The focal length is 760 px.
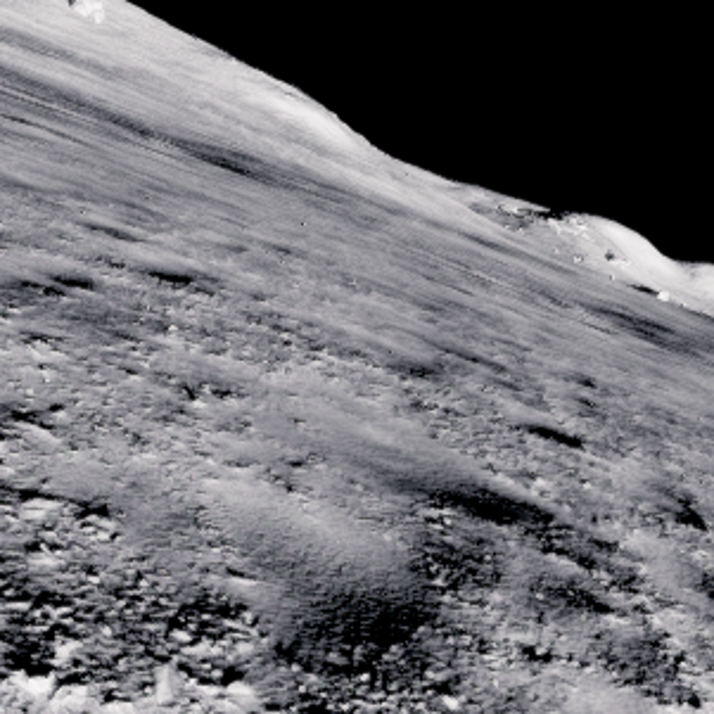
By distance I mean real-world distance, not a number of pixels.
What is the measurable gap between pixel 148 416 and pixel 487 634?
5.28 feet

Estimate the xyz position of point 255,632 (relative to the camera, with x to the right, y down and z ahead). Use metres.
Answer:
(-0.32, 0.81, 2.29)

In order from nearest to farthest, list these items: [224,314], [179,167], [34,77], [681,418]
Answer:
1. [224,314]
2. [681,418]
3. [179,167]
4. [34,77]

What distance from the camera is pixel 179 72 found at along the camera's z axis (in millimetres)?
66655

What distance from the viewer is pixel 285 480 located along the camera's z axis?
3372 mm

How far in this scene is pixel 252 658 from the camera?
2181mm

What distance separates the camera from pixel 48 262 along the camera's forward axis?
4.85 metres

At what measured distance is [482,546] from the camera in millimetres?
3692

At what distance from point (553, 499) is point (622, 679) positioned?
1.78 metres

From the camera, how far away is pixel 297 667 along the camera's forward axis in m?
2.24

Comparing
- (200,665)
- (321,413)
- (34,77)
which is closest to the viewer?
(200,665)

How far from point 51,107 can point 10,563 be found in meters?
16.7

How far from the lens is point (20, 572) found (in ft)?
6.61

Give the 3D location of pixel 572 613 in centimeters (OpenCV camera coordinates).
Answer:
(86, 106, 347)

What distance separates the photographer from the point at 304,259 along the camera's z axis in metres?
9.99

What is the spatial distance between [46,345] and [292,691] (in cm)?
216

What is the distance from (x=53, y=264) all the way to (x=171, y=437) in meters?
2.26

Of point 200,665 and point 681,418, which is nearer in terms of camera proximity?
point 200,665

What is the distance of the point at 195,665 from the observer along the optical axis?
204 centimetres

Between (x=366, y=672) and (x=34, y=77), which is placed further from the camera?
(x=34, y=77)

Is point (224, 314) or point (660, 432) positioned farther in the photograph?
point (660, 432)

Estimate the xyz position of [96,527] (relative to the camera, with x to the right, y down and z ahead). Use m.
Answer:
(-0.85, 0.55, 2.37)

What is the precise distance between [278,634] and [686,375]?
1575 centimetres
